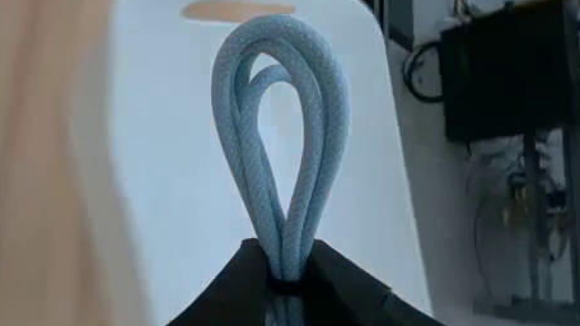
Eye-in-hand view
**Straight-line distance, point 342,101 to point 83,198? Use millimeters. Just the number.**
138

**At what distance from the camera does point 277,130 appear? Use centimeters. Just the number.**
24.5

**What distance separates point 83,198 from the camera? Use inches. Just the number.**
6.9

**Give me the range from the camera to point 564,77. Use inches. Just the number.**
76.4

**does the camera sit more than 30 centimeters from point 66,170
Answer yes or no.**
no

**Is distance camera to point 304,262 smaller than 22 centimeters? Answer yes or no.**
yes

